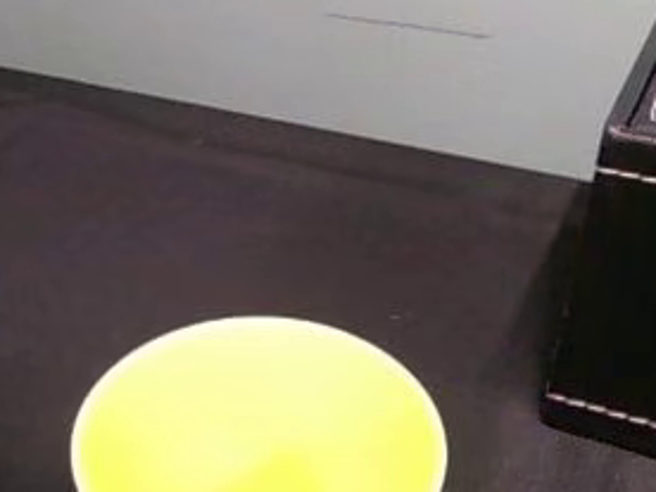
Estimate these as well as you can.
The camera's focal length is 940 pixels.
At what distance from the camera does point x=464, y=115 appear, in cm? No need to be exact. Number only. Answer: 69
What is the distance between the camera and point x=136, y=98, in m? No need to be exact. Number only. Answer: 0.46
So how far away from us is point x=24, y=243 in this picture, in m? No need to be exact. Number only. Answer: 0.35
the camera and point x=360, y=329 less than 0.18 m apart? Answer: nope
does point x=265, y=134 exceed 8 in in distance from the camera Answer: yep
